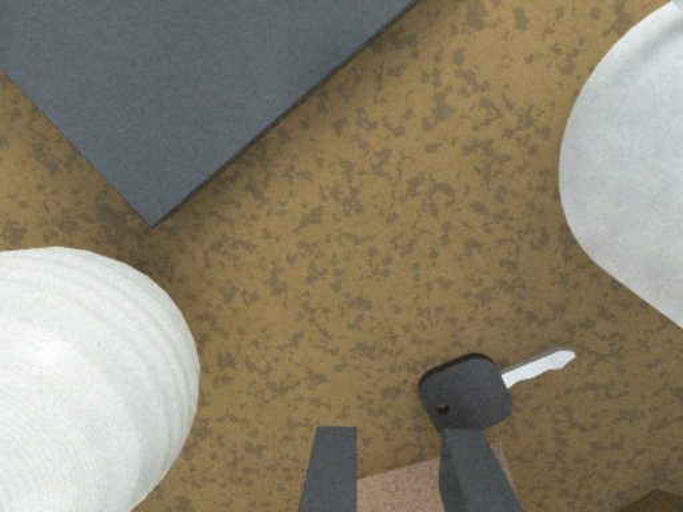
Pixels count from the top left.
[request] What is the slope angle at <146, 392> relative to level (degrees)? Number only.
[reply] 64
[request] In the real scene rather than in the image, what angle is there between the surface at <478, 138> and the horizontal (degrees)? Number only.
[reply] 0
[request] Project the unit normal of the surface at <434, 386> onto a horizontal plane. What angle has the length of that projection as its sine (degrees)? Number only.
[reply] 0
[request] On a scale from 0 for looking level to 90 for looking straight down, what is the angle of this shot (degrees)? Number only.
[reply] 72
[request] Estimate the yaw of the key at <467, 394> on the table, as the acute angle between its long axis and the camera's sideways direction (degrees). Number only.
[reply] 27
